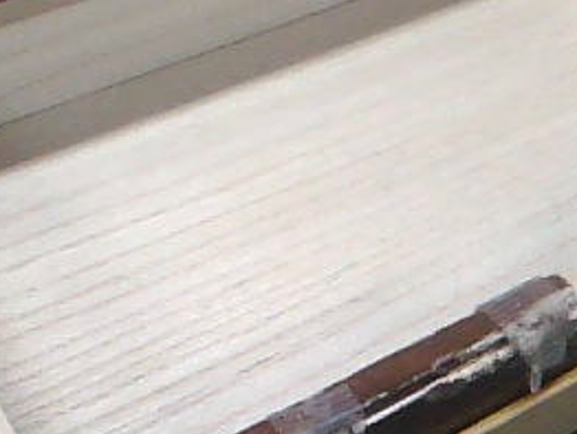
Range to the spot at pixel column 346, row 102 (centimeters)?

Its depth is about 42.5 cm.

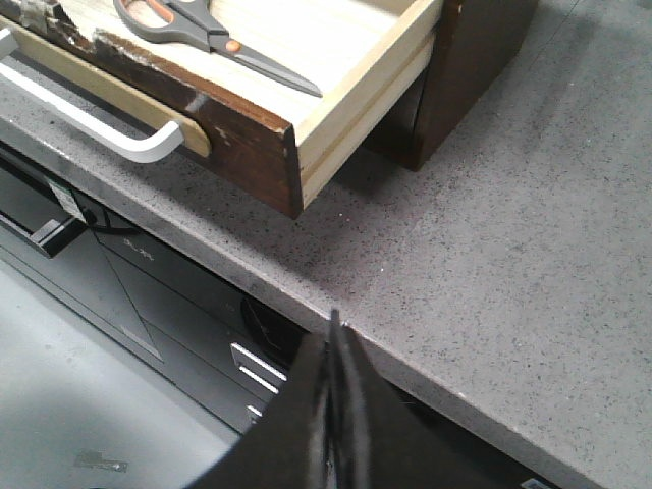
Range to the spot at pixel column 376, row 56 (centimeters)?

Its depth is about 29.8 cm.

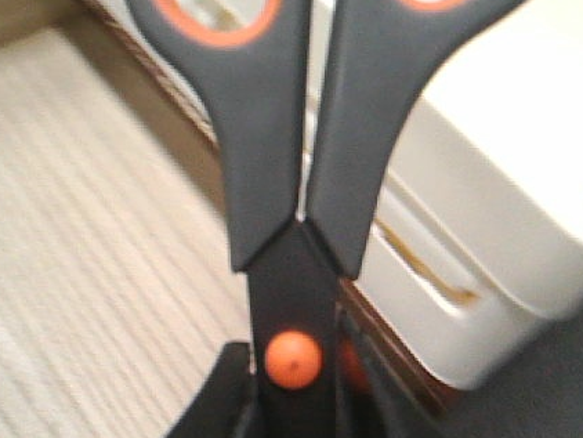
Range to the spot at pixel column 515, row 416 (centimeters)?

Its depth is about 36.8 cm.

